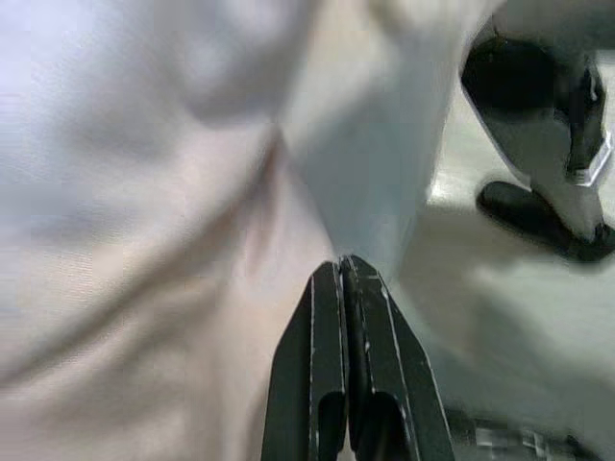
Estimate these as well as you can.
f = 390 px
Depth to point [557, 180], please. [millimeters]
403
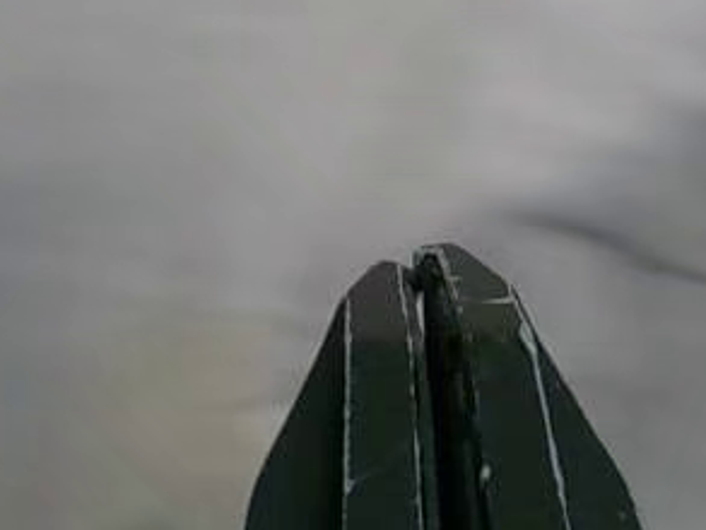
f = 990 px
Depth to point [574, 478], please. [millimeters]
74
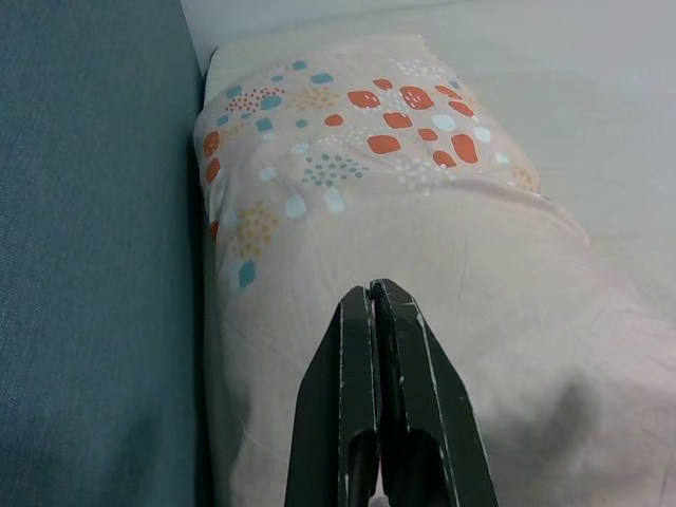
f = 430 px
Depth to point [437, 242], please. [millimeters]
350
